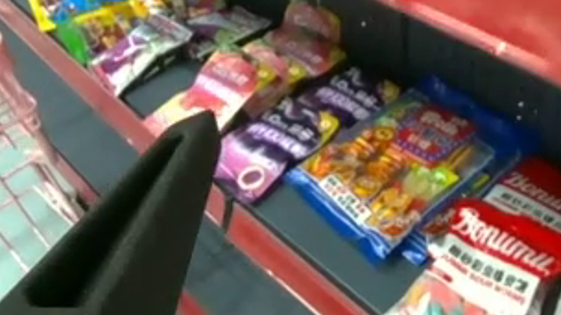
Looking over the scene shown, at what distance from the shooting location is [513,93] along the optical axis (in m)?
0.675

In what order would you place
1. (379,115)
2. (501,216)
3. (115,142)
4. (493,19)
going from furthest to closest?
(115,142), (379,115), (501,216), (493,19)

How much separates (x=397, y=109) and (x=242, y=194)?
208 mm

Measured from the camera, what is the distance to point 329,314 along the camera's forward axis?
0.617 m

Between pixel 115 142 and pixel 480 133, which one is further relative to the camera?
pixel 115 142

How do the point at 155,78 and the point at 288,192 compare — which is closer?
the point at 288,192

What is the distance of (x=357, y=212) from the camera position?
631 millimetres

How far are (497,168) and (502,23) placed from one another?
1.515ft

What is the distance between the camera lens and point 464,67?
2.359ft

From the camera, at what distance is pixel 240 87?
81.2 cm

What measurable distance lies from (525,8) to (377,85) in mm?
584

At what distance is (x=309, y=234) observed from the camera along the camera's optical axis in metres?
0.659

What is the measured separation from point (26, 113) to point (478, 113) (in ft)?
1.593

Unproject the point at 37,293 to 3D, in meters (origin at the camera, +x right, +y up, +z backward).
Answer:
(-0.031, -0.018, -0.089)

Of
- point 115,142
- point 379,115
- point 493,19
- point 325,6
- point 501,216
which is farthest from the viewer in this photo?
point 115,142

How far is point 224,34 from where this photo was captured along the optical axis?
97.1 cm

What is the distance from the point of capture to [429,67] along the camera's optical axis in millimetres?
771

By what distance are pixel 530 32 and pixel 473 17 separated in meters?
0.027

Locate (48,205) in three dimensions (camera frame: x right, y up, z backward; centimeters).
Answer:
(-47.5, -10.2, -141.2)

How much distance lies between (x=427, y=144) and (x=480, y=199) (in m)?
0.095

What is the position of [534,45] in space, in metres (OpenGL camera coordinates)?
(0.097, 0.043, -0.219)

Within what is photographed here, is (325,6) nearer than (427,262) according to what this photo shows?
No

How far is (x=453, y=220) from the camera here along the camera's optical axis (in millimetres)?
593
